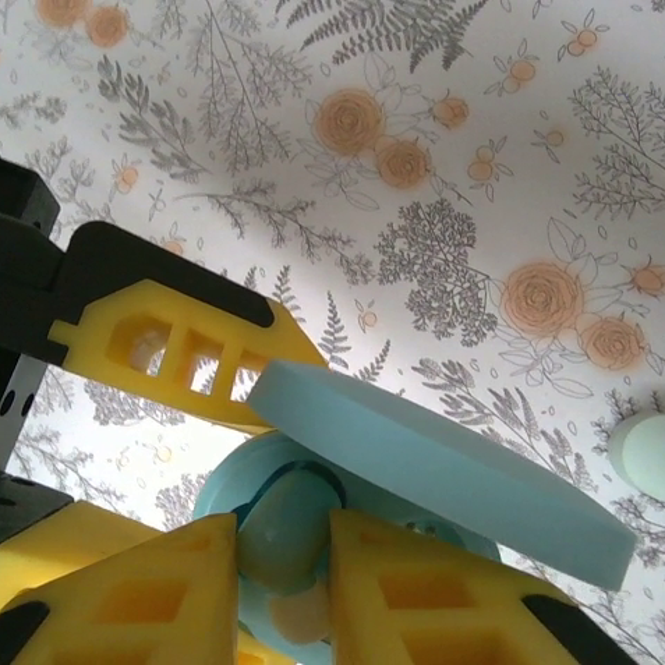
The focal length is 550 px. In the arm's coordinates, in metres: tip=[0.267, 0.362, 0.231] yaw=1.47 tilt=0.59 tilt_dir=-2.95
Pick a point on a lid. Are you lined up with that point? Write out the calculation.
Lid: pixel (403, 448)
Going straight down, the gripper lands at: (282, 537)
Offset right in the picture ≈ 0.019 m
Offset up in the picture ≈ 0.017 m
Picture right, in the arm's axes = (cos(yaw), sin(yaw)) = (cos(1.47), sin(1.47)) = (0.101, 0.995)
Picture up, in the arm's axes = (-sin(yaw), cos(yaw)) = (-0.995, 0.101)
Move = offset right × picture right + offset up × picture up = 0.019 × (0.101, 0.995) + 0.017 × (-0.995, 0.101) = (-0.015, 0.021) m
New position = tip + move = (0.267, 0.362) + (-0.015, 0.021) = (0.252, 0.383) m
Length of the move = √((-0.015)² + 0.021²) = 0.026 m
Lined up (within 0.02 m)? 0.026 ≥ 0.02, so no
